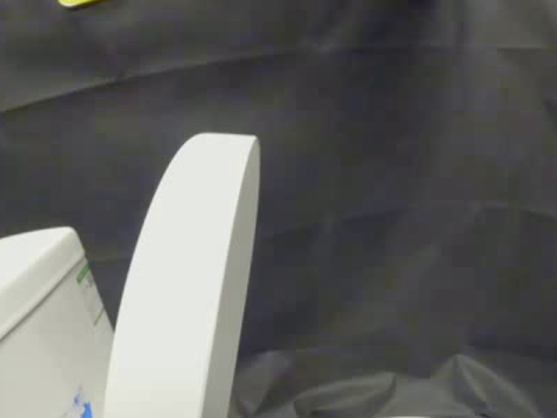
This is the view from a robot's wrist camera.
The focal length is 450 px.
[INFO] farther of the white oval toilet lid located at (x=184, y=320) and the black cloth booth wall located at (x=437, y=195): black cloth booth wall
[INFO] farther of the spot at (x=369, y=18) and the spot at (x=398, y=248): spot at (x=398, y=248)
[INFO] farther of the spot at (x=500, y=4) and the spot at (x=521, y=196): spot at (x=521, y=196)
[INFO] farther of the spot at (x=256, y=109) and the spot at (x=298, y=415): spot at (x=298, y=415)
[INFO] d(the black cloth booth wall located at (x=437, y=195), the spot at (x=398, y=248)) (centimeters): 16
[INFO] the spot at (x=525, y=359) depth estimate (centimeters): 97
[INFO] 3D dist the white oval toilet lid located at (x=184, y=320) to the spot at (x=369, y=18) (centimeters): 83
